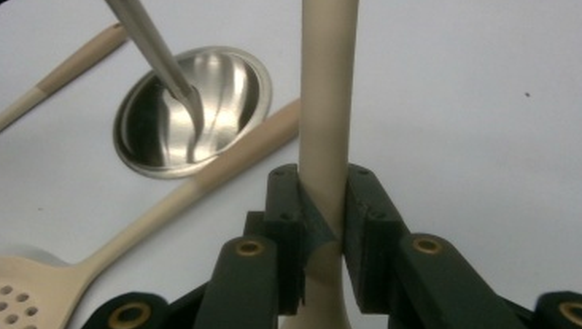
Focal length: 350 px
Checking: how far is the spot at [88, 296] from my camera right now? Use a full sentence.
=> The distance between the lens and the spot at [88, 296] is 8.7 inches.
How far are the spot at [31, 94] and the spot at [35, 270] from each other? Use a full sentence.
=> In the real scene, the spot at [31, 94] and the spot at [35, 270] are separated by 7.9 inches, point to point.
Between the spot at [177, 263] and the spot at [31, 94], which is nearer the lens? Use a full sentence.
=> For the spot at [31, 94] versus the spot at [177, 263], closer to the camera is the spot at [177, 263].
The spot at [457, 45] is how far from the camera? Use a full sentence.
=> The camera sees the spot at [457, 45] at a depth of 10.9 inches.
